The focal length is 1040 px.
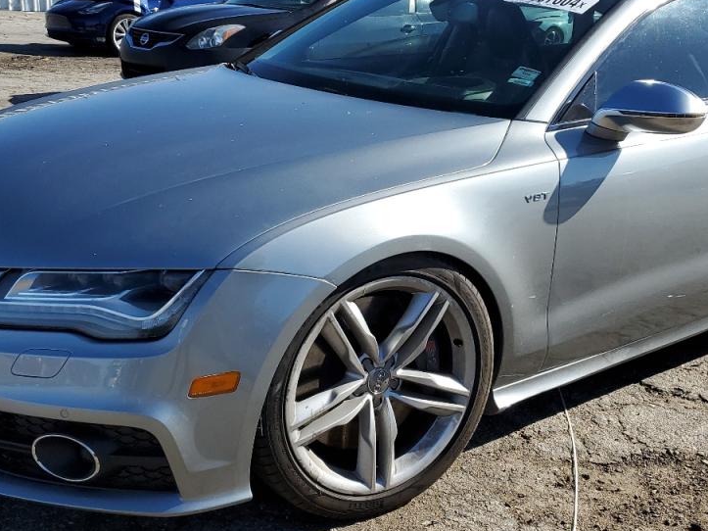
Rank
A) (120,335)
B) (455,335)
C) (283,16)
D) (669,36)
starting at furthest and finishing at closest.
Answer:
(283,16) > (669,36) > (455,335) > (120,335)

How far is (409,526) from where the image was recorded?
2.94 m

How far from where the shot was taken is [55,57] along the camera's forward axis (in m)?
14.6

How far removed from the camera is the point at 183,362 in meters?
2.43

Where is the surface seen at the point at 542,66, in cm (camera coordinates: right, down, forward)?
(61, -65, 332)

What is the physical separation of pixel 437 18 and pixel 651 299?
4.18 ft

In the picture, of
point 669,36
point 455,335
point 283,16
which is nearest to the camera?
point 455,335

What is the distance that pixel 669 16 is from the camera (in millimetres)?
3566

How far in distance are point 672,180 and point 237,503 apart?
1.77m

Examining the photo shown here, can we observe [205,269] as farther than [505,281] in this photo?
No

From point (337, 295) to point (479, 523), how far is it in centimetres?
84

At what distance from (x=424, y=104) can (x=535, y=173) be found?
1.54 ft

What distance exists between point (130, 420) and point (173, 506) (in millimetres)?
260

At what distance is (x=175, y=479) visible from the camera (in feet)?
8.29

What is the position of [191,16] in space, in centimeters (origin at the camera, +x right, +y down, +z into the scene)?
(-154, -237, 993)

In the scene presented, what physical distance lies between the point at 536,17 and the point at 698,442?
156cm

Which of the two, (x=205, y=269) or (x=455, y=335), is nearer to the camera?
(x=205, y=269)

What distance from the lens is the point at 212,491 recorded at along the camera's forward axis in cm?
258

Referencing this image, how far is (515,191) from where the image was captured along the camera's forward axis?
9.77 ft

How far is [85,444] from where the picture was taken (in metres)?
2.48

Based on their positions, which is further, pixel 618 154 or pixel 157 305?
pixel 618 154

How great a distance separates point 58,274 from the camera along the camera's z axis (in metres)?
2.51

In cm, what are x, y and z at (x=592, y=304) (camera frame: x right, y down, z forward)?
(76, 12, 326)
